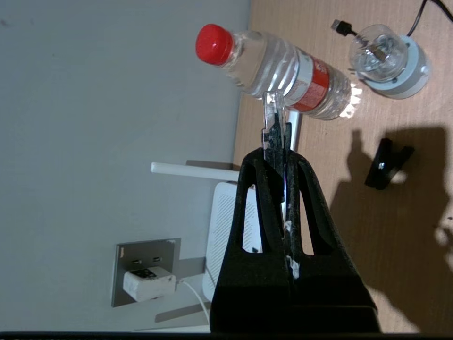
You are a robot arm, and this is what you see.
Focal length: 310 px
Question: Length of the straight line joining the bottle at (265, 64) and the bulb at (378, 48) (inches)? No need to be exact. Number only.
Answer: 5

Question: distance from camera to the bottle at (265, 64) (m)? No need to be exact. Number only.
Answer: 0.30

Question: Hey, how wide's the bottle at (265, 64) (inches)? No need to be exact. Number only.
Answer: 2

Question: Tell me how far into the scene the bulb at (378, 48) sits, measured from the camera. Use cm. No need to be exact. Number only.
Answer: 30

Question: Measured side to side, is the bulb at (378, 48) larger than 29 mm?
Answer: yes

